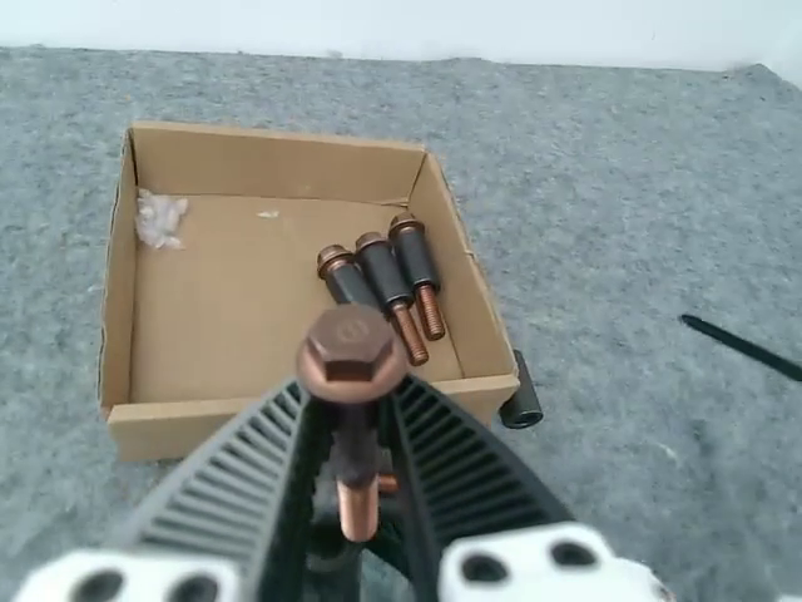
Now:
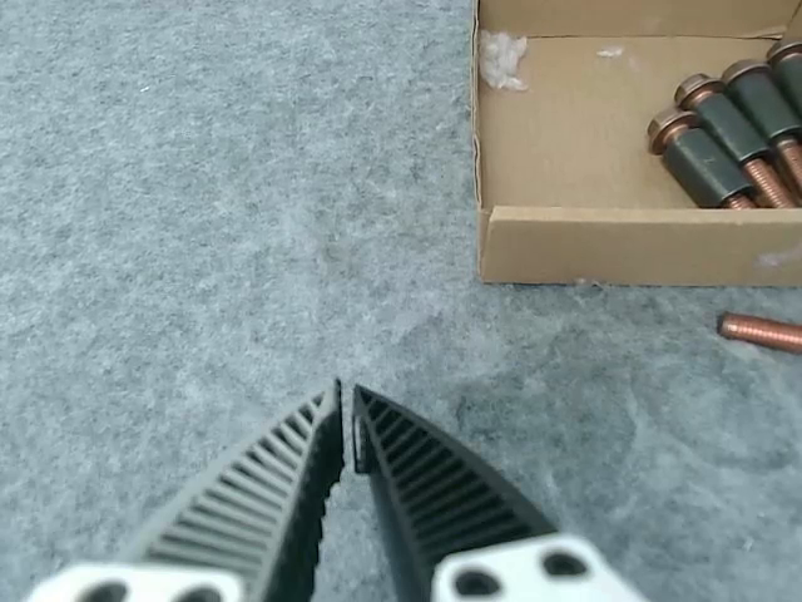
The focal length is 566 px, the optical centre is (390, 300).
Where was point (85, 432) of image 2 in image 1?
out of view
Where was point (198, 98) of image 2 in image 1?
out of view
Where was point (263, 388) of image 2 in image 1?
out of view
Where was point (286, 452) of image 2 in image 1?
on the gripper
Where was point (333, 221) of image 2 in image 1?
out of view
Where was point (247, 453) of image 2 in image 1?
on the gripper
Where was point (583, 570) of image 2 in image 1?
on the gripper
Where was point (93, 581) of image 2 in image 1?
on the gripper
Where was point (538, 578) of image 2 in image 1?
on the gripper
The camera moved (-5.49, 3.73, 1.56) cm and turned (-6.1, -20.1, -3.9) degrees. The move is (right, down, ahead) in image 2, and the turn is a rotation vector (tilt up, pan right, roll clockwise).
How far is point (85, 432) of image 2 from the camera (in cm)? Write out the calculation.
Match in image 1: out of view, so can't triangulate
Depth ≈ 19.5 cm
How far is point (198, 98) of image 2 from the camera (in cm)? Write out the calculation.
Match in image 1: out of view, so can't triangulate
Depth ≈ 26.1 cm
